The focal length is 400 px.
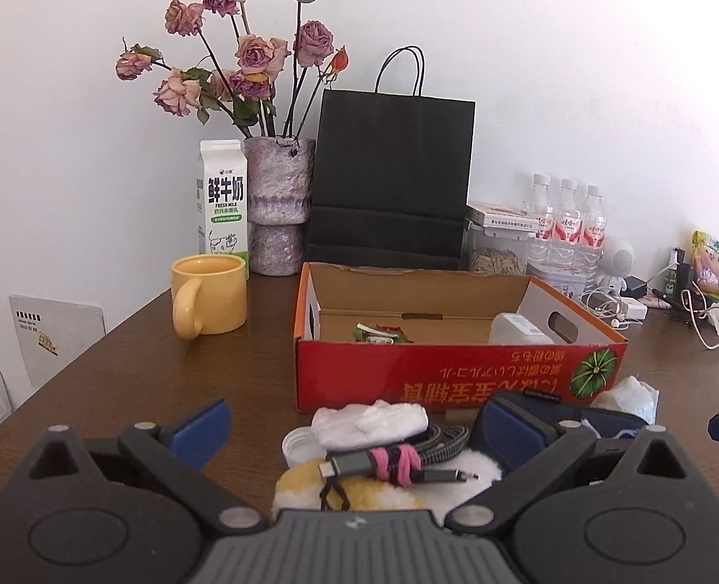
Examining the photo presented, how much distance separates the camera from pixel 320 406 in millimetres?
326

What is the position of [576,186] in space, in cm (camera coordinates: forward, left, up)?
(69.5, -43.6, 21.5)

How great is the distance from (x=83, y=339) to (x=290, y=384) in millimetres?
870

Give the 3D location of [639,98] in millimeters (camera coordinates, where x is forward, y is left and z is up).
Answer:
(635, -613, 429)

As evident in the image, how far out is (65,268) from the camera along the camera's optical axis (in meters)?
0.839

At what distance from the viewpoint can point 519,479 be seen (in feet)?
0.223

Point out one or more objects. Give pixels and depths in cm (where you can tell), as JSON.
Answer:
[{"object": "red cardboard box", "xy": [456, 374], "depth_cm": 32.5}, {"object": "small green-red packet", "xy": [379, 334]}, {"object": "yellow-white plush", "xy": [344, 491], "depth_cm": 17.9}, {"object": "yellow mug", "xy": [208, 294], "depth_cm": 43.7}, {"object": "pink tie", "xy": [397, 462]}, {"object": "dark blue pouch", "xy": [562, 417]}]

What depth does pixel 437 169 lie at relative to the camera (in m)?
0.619

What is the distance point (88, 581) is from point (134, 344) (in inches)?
17.47

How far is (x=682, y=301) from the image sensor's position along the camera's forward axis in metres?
0.637

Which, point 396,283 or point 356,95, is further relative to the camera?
point 356,95

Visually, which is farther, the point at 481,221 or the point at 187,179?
the point at 187,179

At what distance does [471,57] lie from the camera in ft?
2.138

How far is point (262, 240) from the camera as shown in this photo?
68.1cm

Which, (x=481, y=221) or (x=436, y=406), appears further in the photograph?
(x=481, y=221)

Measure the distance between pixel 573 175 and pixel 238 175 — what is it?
643mm

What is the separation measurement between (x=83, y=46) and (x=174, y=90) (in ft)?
1.813

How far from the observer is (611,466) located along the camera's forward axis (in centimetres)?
7.6
